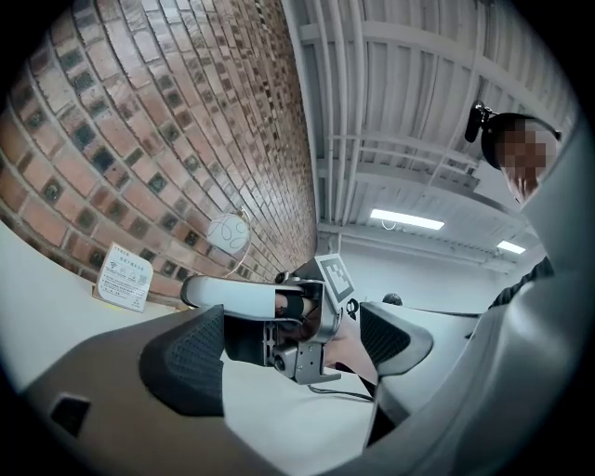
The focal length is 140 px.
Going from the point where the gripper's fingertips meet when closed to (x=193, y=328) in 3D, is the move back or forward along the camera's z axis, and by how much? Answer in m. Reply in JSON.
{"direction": "back", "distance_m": 0.047}

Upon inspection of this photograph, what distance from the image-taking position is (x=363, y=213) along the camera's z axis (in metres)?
2.829

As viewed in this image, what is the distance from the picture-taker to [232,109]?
422 mm

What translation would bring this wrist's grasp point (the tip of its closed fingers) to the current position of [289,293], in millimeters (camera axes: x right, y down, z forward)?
(-12, 5, 22)

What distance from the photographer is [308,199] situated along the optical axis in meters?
1.784

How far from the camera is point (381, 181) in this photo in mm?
1817

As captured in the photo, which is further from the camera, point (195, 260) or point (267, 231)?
point (267, 231)

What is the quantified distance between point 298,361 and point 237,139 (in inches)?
27.18

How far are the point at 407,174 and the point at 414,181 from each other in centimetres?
15.3

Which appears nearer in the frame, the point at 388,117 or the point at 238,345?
the point at 238,345

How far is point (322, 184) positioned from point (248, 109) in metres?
1.959

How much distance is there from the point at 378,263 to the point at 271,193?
3080mm

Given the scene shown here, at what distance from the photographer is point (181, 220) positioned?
14.60 inches

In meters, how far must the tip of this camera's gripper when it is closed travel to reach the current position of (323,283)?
0.038

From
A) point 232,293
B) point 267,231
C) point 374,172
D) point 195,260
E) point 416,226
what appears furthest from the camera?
point 416,226

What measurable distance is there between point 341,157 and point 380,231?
2.006m

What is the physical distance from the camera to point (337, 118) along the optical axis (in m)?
1.188

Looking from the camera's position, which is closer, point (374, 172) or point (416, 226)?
point (374, 172)

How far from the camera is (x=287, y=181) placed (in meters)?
1.070

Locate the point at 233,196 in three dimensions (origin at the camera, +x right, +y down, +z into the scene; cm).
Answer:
(-25.8, -16.1, 57.3)

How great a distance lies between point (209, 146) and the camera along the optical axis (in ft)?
1.299

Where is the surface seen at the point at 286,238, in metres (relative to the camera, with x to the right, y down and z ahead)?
(-0.062, 0.044, 1.296)

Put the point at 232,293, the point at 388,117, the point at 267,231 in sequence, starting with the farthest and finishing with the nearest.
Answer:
1. the point at 388,117
2. the point at 267,231
3. the point at 232,293

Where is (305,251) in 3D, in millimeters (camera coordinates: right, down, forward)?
(191, 285, 2230)

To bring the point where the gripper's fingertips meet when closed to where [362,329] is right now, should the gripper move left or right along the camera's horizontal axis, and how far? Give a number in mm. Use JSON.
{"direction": "right", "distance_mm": 50}

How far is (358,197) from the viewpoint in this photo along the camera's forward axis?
2.530 m

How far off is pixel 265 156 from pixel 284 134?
0.971 ft
